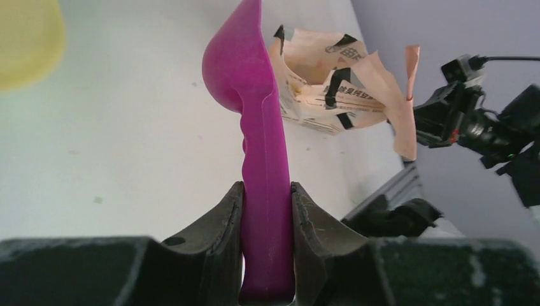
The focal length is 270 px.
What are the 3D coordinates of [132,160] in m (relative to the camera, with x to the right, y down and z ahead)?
(-0.184, 0.009, 0.361)

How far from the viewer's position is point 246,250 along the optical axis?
0.367ft

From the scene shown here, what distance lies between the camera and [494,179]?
706 mm

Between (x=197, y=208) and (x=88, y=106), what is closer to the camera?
(x=88, y=106)

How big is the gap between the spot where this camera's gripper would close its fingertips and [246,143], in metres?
0.03

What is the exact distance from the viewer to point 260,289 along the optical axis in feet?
0.34

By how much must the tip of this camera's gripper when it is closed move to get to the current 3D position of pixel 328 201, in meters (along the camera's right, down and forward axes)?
(0.123, 0.082, 0.430)

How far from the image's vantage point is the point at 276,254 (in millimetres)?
110

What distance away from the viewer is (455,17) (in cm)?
65.2

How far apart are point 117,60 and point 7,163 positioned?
0.17 meters

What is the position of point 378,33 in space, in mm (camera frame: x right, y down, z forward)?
(311, -350, 788)

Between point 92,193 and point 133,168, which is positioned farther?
point 133,168

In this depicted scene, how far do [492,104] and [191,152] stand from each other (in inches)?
27.91

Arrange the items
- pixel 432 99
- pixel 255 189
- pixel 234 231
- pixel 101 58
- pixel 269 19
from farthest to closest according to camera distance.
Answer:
1. pixel 269 19
2. pixel 432 99
3. pixel 101 58
4. pixel 255 189
5. pixel 234 231

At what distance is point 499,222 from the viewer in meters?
0.73

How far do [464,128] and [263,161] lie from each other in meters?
0.40

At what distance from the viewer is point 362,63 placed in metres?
0.32

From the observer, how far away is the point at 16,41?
21.6 centimetres

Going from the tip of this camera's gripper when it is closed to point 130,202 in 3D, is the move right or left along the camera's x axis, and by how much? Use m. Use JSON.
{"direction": "left", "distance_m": 0.181}

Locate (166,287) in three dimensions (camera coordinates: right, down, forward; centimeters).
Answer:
(-1.6, 2.0, 4.2)

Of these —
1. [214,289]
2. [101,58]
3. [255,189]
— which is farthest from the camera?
[101,58]

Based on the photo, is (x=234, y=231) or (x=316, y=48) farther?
(x=316, y=48)

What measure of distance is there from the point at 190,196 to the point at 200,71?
0.20m

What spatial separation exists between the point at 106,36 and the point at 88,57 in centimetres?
3.9

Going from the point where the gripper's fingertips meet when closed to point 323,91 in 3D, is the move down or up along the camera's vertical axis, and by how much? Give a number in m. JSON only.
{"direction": "up", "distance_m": 0.101}

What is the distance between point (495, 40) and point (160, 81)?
721 millimetres

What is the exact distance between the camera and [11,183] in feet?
0.94
